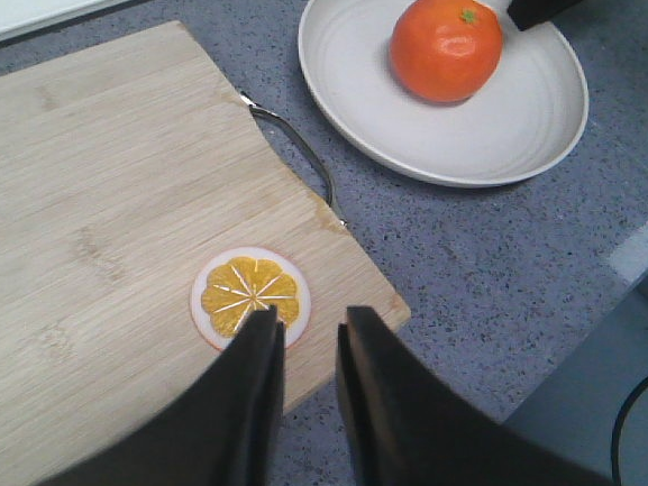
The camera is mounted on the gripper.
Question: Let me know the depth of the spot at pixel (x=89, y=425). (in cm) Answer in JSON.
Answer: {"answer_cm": 24}

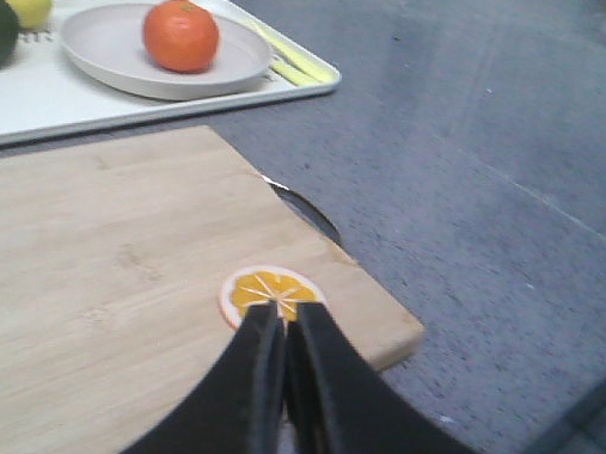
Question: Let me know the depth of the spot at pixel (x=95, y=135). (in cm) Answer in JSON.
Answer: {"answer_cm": 45}

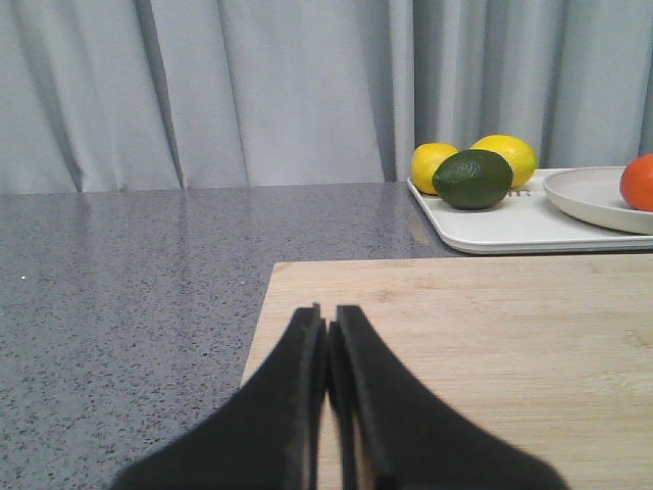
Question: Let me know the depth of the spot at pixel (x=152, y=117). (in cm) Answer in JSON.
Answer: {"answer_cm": 66}

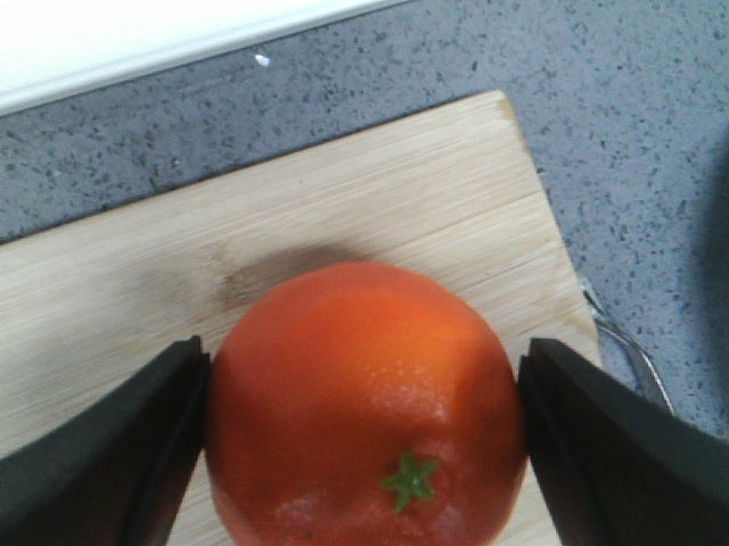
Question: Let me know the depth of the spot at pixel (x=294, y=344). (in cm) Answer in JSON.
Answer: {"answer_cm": 10}

